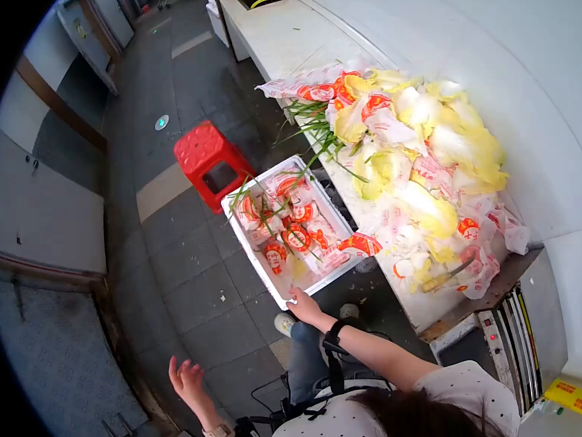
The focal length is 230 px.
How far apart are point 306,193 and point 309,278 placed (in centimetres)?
44.4

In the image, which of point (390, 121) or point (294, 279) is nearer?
point (390, 121)

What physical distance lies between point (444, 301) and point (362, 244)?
11.50 inches

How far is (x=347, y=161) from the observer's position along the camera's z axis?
25.09 inches

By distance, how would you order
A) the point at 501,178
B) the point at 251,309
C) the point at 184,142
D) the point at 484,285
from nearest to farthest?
the point at 501,178
the point at 484,285
the point at 184,142
the point at 251,309

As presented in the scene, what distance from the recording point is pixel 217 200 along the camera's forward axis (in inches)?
53.93

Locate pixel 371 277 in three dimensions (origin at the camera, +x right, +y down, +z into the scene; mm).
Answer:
(477, 358, 1300)

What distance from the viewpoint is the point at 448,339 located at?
399 mm

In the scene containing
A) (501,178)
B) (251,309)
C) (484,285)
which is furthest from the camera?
(251,309)

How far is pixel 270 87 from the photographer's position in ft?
2.223

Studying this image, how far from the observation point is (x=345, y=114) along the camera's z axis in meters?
0.616

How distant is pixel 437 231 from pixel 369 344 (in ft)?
1.097

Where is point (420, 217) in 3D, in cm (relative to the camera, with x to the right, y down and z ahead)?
(33.0, -0.2, 52.3)

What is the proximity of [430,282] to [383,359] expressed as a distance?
0.285 metres

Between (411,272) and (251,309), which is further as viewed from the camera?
(251,309)

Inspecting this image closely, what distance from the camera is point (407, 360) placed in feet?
0.985

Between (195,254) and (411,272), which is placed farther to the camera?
(195,254)

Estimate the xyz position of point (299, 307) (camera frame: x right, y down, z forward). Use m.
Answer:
(0.014, 0.215, 0.532)

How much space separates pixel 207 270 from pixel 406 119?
1.412 m

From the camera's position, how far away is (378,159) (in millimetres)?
555

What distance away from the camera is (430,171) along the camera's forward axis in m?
0.517

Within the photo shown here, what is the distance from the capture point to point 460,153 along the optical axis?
1.384ft

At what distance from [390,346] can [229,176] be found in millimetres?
1349
